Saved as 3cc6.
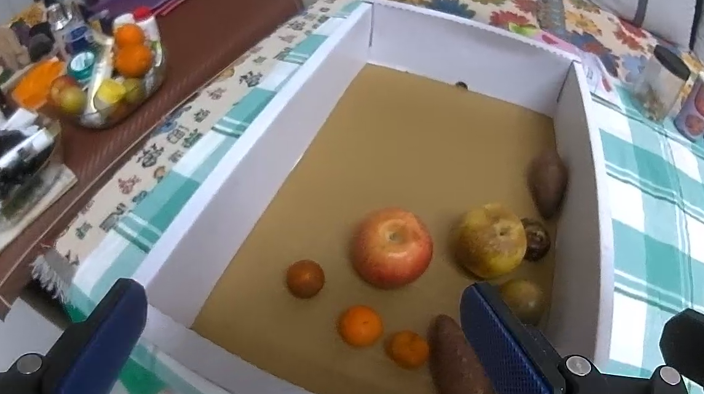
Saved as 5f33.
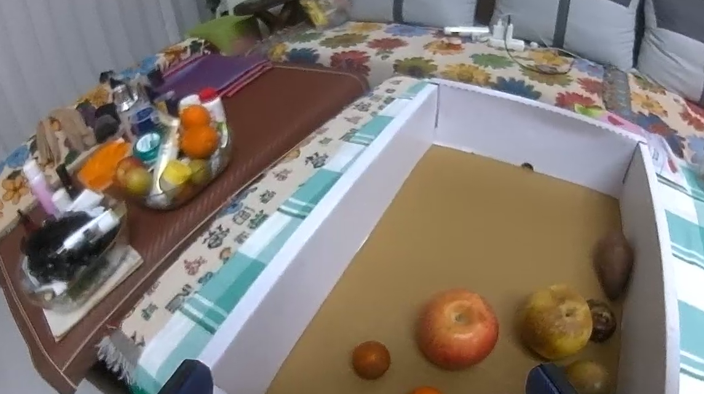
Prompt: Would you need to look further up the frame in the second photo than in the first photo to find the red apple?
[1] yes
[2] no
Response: 2

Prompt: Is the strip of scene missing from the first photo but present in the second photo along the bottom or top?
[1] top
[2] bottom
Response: 1

